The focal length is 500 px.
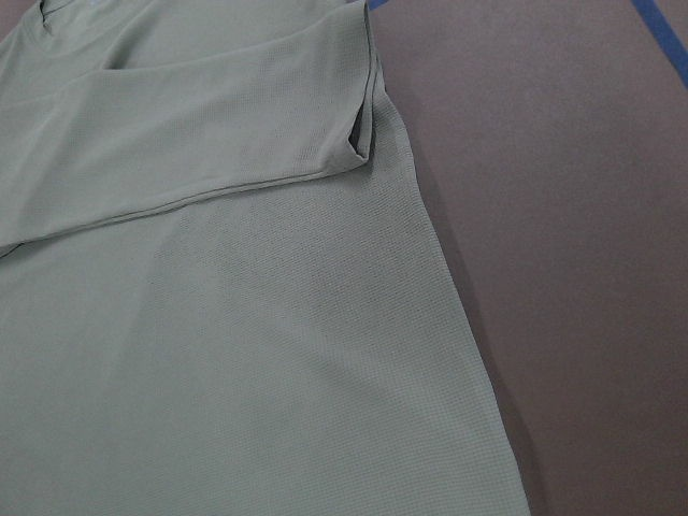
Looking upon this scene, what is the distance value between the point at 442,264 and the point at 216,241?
0.565 feet

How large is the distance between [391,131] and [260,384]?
19.0 centimetres

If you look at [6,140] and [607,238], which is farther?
[6,140]

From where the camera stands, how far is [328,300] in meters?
0.322

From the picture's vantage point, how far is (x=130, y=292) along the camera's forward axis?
0.392 meters

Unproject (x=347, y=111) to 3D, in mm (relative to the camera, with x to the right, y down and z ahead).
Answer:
(2, -102, 348)

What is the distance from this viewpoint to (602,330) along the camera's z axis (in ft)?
0.838

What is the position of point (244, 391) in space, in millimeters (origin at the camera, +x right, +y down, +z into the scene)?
(-67, 90, 329)

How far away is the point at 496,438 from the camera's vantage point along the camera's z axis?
25.8cm

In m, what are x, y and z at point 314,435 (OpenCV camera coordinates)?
(-0.019, 0.109, 0.301)

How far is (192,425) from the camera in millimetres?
338

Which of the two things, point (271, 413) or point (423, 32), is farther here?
point (423, 32)

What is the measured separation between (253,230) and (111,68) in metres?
0.263

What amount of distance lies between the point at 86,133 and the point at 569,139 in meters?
0.416

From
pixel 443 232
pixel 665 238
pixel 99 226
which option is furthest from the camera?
pixel 99 226

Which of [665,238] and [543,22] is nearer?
[665,238]

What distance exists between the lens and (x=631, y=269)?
0.845ft

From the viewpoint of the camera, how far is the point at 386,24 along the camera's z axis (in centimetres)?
36.9

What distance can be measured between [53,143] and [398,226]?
370 mm

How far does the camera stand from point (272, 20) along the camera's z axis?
41.3cm

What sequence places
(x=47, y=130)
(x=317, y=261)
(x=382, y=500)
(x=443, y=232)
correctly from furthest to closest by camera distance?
(x=47, y=130), (x=317, y=261), (x=443, y=232), (x=382, y=500)

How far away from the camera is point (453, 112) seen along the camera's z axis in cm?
32.4

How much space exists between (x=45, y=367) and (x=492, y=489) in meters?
0.359
